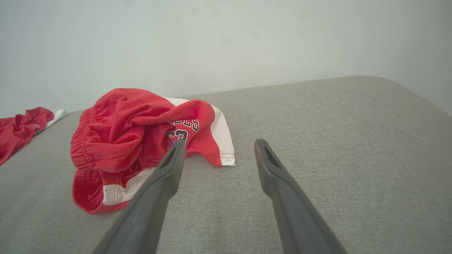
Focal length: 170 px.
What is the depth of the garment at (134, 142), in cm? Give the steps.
Physical size: about 19.5 cm
Edges: (74, 165), (219, 110)
Size in the image = sqrt((219 - 74)^2 + (165 - 110)^2) = 155 px
Depth = focal length * physical size / size in the image = 170 * 19.5 / 155 = 21.4 cm
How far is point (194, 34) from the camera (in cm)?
52.2
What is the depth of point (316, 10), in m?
0.460
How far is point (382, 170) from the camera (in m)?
0.205
